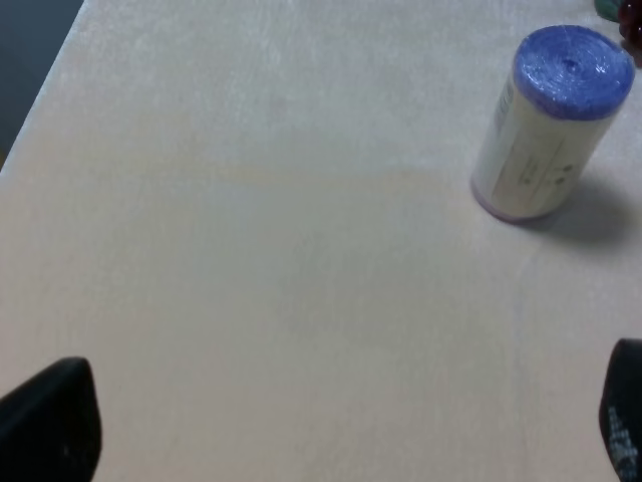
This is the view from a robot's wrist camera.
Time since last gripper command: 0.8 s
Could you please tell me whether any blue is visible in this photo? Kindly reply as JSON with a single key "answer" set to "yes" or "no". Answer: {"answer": "yes"}
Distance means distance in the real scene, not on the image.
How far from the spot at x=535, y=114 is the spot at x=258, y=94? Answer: 0.215 metres
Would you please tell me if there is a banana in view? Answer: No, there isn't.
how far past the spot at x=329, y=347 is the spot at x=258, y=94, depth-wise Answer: 0.115 metres
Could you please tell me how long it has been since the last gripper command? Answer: 0.8 s
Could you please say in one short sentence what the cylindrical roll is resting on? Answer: The cylindrical roll is resting on a pale, flat surface.
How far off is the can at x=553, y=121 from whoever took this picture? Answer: 0.329 metres
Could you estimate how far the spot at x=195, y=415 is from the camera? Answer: 0.324 metres
